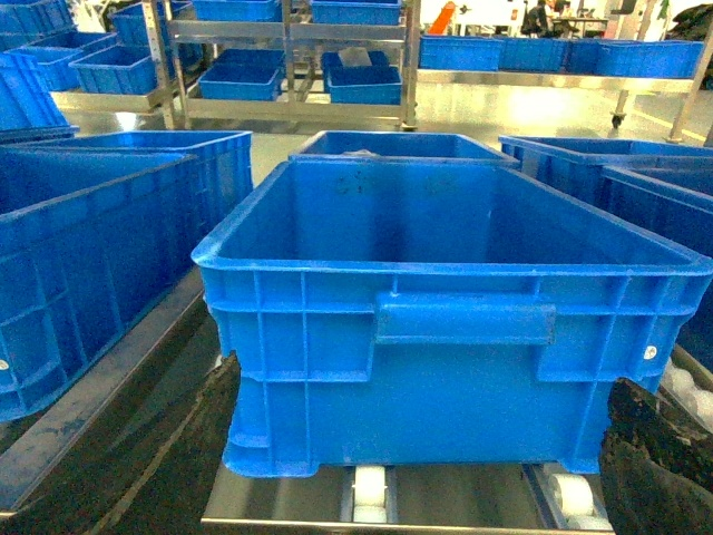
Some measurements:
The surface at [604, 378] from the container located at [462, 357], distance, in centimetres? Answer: 9.6 cm
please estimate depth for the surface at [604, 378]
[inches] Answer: 11.4 in
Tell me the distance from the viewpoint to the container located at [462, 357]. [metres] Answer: 0.280 m
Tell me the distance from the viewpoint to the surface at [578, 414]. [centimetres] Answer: 30.6 cm
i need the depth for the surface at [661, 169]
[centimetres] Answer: 66.5 cm
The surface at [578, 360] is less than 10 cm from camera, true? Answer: No
